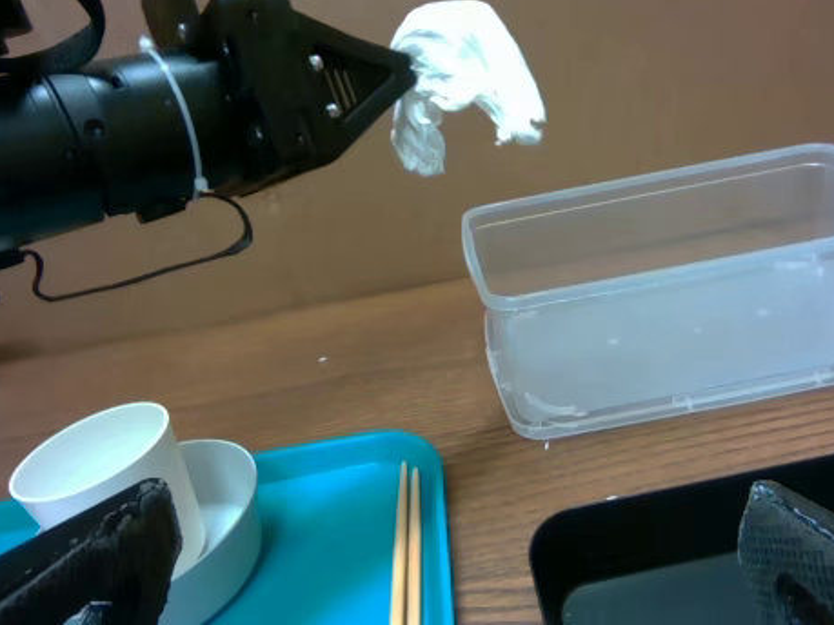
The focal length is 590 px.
Question: Someone told to hand over the right one of the chopstick located at (407, 544) and the cup located at (117, 449), as seen in this photo, gives the chopstick located at (407, 544). Was that wrong?
Answer: No.

Question: Which answer, right or left, is the true side of the gripper where the cup located at (117, 449) sits in the camera view?
Answer: Left.

